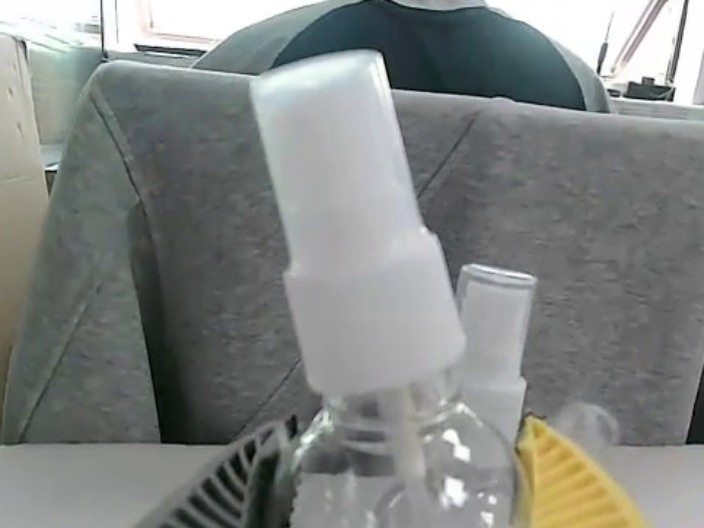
Answer this for the image: the spot at pixel (x=682, y=210) closer to the camera than the spot at pixel (x=672, y=63)? Return a boolean.
True
Say how far the spot at pixel (x=682, y=210) is from the spot at pixel (x=672, y=63). (Unit: cm)
224.6 cm
Where along the depth axis is the spot at pixel (x=494, y=142), counting from the camera? (Unit: cm)
32.7 cm
At what distance from the camera does the spot at pixel (x=96, y=404) appear? (Unit: cm)
32.0 cm
What depth does the camera see the spot at pixel (x=229, y=234) at? (Unit: cm)
32.6 cm
30 cm: is the spot at pixel (x=585, y=384) farther than that from the camera? Return a boolean.
True
Tell me the distance from the viewpoint to the spot at pixel (x=636, y=324). (Unit: cm)
36.2 cm
Tell me how far it is between the spot at pixel (x=585, y=384) and the spot at pixel (x=494, y=142). (Unit: cm)
14.5 cm
